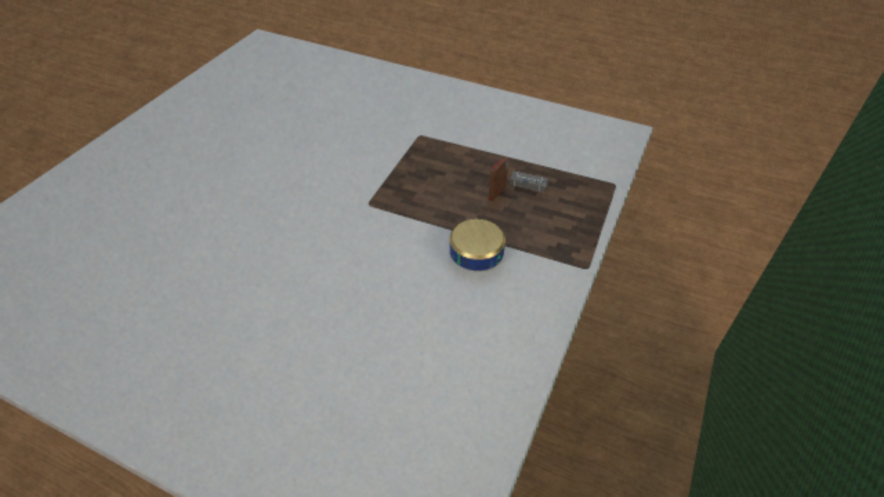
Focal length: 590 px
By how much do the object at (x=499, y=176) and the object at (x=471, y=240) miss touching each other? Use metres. 0.079 m.
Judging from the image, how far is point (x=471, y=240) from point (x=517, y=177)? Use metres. 0.194 m.
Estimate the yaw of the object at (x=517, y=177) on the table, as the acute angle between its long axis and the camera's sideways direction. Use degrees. 19 degrees.
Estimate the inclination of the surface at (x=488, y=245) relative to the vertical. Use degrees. 89 degrees.
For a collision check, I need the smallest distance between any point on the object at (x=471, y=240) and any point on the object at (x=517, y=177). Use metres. 0.130 m.
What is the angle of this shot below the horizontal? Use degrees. 46 degrees.
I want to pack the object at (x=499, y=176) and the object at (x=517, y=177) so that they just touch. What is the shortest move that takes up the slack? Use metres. 0.009 m.
